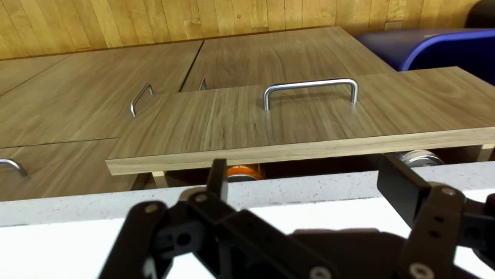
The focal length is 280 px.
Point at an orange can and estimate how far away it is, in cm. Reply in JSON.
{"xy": [241, 173], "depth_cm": 30.3}
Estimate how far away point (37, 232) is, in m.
0.264
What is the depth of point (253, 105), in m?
0.367
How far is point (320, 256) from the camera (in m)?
0.077
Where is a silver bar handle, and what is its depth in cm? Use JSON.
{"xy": [304, 84], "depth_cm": 34.7}
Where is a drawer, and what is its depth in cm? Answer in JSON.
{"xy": [318, 53], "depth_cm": 67.5}
